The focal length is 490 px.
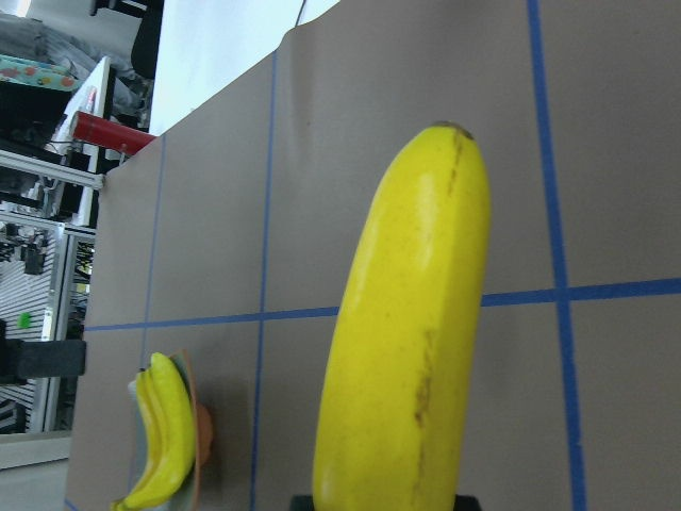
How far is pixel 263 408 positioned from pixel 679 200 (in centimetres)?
49.4

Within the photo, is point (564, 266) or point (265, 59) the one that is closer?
point (564, 266)

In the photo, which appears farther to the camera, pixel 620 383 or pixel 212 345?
pixel 212 345

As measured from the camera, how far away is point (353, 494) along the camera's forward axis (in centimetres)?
12.3

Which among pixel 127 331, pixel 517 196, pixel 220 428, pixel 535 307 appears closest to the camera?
pixel 535 307

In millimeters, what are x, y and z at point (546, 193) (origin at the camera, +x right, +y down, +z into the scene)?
(162, -48, 387)

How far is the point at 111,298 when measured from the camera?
112.2 centimetres

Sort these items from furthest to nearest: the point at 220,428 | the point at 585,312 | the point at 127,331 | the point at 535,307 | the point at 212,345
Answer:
the point at 127,331 > the point at 212,345 > the point at 220,428 > the point at 535,307 > the point at 585,312

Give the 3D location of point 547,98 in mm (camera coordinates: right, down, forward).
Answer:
(168, -127, 399)

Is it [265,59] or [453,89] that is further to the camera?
[265,59]

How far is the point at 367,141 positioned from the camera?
1.819 ft

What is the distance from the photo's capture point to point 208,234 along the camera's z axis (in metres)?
0.807

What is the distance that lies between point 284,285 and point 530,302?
0.329m

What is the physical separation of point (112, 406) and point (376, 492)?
3.430ft

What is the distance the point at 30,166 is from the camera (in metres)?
1.170

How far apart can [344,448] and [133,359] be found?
3.116 feet

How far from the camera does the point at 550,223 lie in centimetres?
38.1

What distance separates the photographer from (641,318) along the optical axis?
324 mm

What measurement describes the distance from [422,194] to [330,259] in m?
0.429

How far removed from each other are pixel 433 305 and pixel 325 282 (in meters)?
0.440

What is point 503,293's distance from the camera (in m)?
0.401

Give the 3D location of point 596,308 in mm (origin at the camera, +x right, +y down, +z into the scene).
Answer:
(180, 38, 346)

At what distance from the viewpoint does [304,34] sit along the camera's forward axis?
68.3 cm
